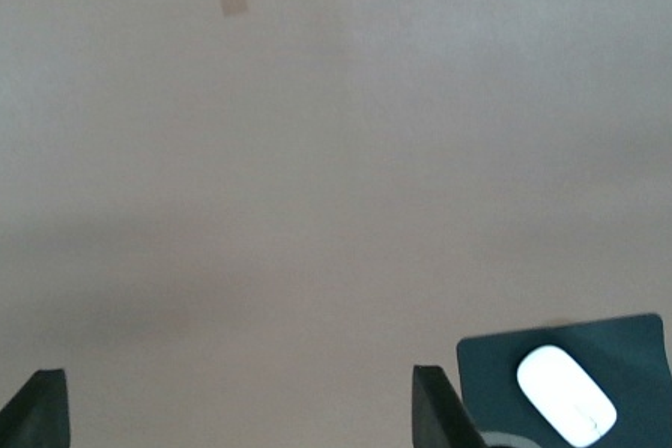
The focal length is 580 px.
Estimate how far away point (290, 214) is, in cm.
56.0
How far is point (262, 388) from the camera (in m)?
0.578
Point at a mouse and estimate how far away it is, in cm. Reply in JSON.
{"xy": [553, 381], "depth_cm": 55.4}
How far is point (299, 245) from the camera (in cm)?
56.4
